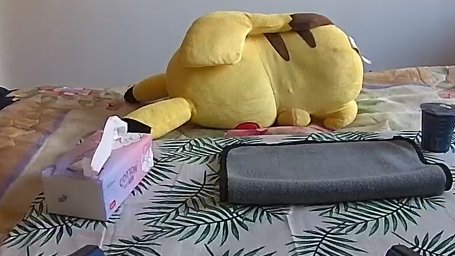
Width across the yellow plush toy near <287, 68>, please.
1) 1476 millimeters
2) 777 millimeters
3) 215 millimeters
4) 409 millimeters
3)
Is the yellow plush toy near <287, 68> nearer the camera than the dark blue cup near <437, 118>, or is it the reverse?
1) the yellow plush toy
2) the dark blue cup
2)
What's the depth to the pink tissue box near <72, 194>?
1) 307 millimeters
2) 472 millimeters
2)
